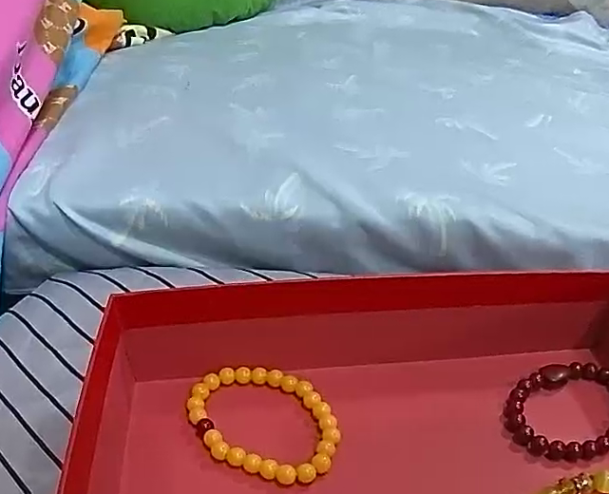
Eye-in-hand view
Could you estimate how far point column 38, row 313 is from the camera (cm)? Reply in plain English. 30.8 cm, roughly.
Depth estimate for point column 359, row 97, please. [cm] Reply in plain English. 50.4 cm from the camera.
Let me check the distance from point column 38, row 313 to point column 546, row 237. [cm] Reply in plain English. It's about 29.1 cm.
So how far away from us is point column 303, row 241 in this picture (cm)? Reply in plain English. 33.0 cm, roughly.
